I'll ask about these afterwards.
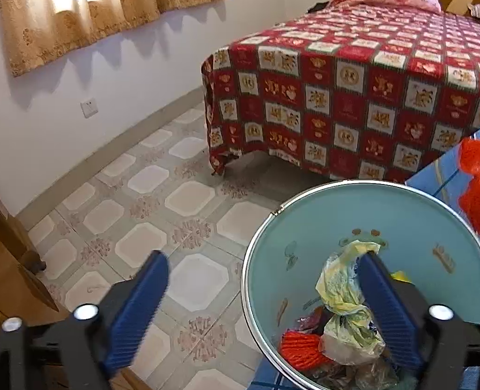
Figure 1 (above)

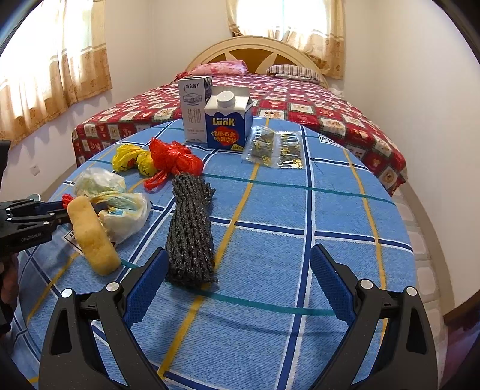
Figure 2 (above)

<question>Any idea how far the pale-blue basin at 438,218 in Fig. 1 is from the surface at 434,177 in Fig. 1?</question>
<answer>~0.180 meters</answer>
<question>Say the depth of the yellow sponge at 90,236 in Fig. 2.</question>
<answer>~0.121 meters</answer>
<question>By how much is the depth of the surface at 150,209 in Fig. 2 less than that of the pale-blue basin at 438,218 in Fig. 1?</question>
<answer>0.037 meters</answer>
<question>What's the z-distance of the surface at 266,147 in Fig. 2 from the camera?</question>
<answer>~0.306 meters</answer>
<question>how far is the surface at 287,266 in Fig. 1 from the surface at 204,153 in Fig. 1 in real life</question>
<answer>~1.222 meters</answer>
